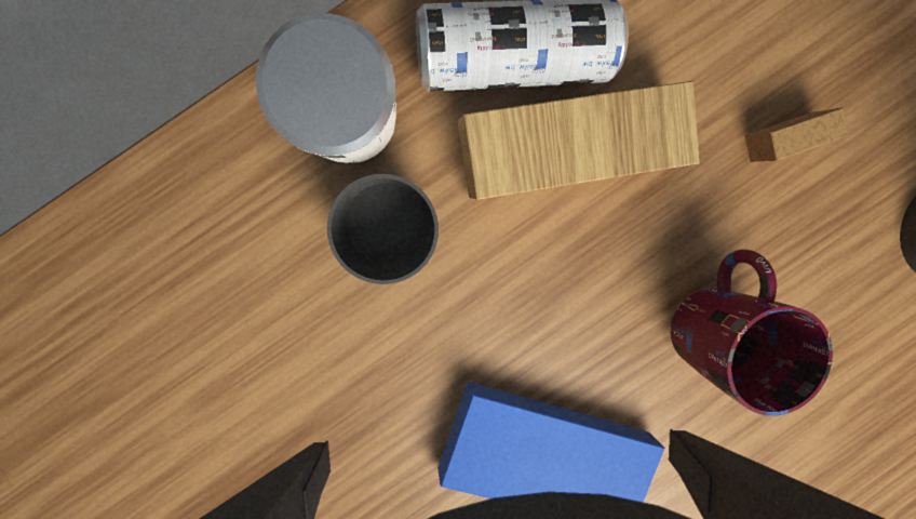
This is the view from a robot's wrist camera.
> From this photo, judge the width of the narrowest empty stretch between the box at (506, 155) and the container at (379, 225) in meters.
0.03 metres.
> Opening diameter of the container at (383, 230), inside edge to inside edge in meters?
0.06 metres.
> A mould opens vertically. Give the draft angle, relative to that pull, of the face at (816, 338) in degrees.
1 degree.
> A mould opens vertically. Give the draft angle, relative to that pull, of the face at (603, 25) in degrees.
82 degrees.
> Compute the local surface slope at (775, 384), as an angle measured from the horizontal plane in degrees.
87 degrees.
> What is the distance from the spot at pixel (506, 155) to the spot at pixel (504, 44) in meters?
0.07 metres.
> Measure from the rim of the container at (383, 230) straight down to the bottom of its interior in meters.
0.05 metres.
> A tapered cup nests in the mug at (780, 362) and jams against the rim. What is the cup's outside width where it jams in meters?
0.07 metres.
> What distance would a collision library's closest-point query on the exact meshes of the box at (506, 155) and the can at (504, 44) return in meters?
0.01 metres.
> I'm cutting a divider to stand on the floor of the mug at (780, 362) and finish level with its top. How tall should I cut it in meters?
0.08 metres.
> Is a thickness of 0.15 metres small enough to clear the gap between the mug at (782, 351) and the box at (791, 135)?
No.
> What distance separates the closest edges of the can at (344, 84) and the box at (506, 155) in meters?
0.04 metres.
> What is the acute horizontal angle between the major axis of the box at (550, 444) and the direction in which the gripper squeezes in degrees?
21 degrees.
